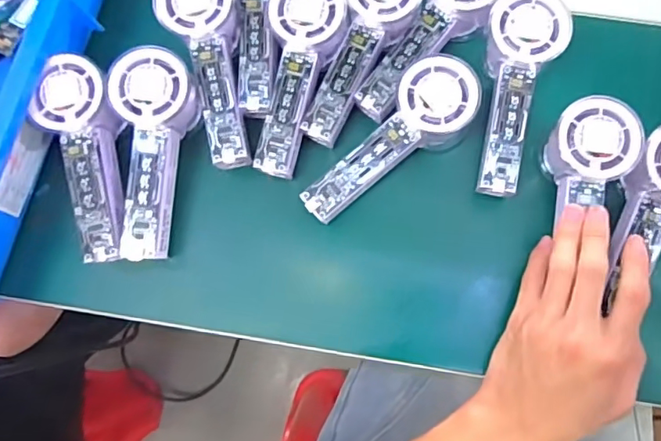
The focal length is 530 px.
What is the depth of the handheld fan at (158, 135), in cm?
38.8
